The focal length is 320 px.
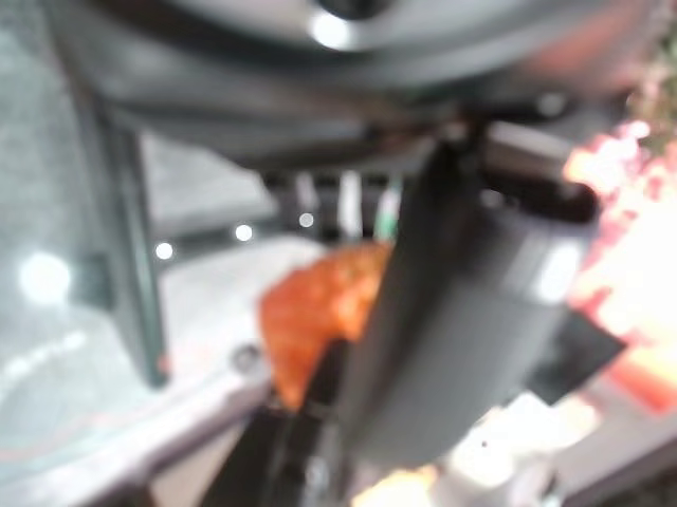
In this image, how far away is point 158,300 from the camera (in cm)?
40.7

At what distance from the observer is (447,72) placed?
0.046 metres

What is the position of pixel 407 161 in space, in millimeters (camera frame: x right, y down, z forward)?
(14, -27, 83)

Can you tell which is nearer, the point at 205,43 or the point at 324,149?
the point at 205,43

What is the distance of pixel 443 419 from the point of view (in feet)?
0.205

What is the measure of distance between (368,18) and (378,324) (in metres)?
0.049

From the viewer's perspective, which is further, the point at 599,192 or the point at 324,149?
the point at 324,149

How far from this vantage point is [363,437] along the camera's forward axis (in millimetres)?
73

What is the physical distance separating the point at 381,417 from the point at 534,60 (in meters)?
0.067

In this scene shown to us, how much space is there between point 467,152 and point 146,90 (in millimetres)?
52

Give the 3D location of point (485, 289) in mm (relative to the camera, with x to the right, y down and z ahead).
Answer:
(19, 4, 46)

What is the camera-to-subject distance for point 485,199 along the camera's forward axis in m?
0.045

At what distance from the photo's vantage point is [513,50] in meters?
0.040

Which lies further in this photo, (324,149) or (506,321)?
(324,149)

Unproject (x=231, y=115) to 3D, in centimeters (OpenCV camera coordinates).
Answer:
(-2.1, -2.6, 5.5)

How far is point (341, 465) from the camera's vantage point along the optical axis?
19.5 cm

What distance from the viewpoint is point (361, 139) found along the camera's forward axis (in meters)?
0.071

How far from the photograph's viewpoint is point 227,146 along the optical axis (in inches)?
2.61

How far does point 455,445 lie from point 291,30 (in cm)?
8.1

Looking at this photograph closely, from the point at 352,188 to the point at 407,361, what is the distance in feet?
0.242

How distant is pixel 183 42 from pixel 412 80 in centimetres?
3.2
